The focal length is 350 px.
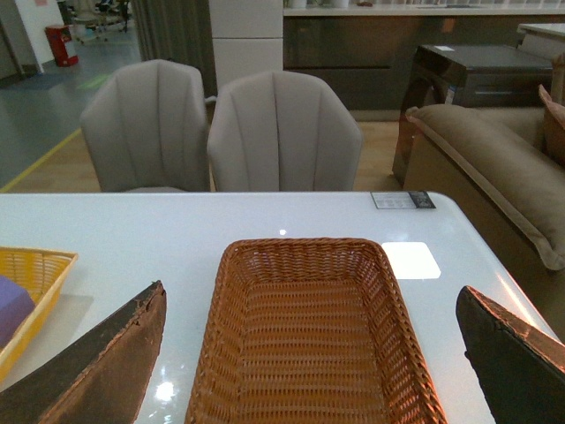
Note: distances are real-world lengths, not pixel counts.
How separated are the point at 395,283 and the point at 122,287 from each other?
41.8 cm

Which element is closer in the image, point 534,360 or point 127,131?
point 534,360

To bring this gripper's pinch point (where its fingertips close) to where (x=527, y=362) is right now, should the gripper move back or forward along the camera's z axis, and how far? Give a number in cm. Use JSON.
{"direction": "back", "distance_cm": 2.7}

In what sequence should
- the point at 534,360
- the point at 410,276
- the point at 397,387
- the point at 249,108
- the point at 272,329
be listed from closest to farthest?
1. the point at 534,360
2. the point at 397,387
3. the point at 272,329
4. the point at 410,276
5. the point at 249,108

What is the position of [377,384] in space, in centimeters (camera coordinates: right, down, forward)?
(11.3, 20.2, 41.8)

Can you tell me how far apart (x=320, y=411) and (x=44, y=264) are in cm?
45.7

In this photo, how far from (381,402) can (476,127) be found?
3.849ft

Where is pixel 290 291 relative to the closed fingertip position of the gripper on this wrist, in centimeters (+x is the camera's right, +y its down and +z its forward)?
(0.5, 9.3, 44.3)

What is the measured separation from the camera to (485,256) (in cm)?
67.1

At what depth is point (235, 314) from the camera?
47.9 centimetres

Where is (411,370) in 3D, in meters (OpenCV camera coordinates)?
(0.139, 0.166, 0.376)

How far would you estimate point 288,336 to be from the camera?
0.475 metres

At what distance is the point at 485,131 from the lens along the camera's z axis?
4.035 ft

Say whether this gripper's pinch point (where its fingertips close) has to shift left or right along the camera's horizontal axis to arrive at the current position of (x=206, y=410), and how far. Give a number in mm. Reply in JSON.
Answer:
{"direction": "left", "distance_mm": 85}

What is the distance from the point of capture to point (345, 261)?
55.5 centimetres

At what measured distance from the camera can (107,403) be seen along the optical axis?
7.2cm

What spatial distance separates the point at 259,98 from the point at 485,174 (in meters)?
0.753

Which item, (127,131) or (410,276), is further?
(127,131)

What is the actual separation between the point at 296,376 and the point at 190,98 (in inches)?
36.15

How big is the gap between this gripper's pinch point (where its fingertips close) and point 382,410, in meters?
0.366

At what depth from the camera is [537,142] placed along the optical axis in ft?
4.608

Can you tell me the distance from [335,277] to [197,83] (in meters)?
0.814

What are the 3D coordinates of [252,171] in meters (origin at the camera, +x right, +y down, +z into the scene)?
(-0.093, -0.135, 1.067)

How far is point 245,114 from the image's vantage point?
100.6cm

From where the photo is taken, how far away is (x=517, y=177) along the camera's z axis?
1.019m

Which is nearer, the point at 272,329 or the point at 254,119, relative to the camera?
the point at 272,329

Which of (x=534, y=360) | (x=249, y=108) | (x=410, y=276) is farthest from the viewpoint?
(x=249, y=108)
